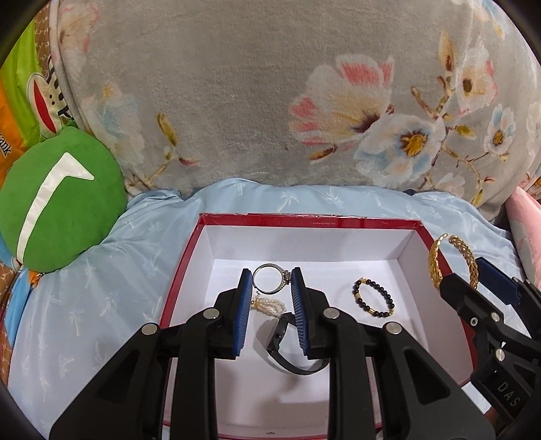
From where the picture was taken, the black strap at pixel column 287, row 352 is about 20.7 cm away.
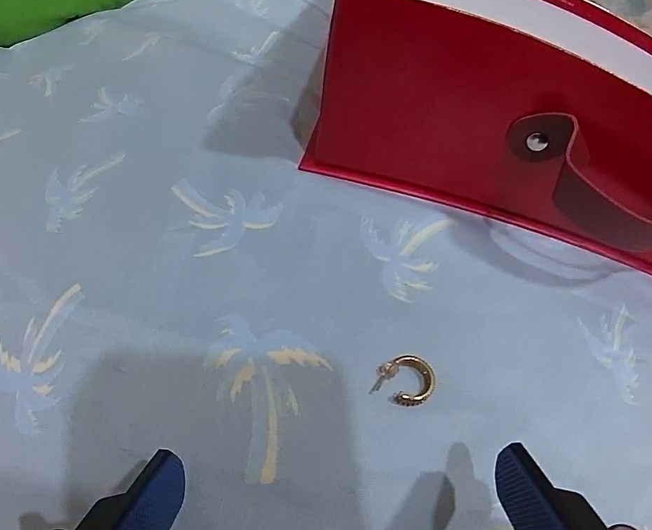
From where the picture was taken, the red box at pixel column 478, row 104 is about 16.4 cm away.
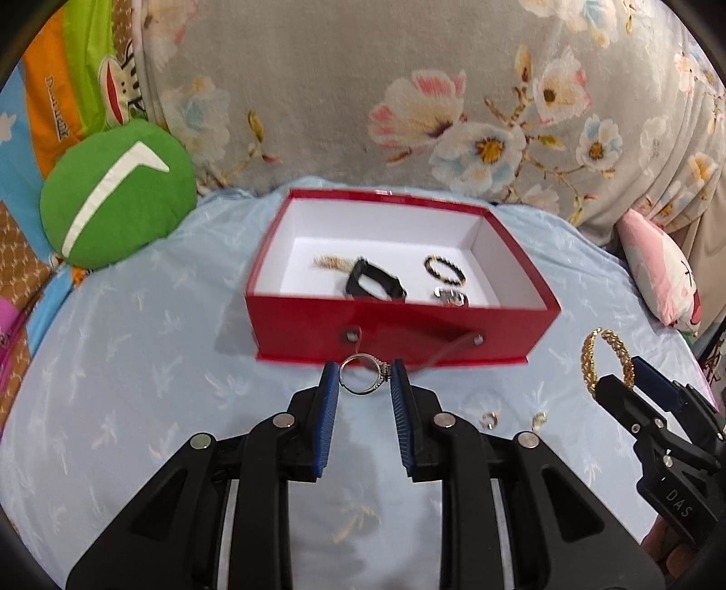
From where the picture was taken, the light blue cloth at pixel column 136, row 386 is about 22.1 cm away.
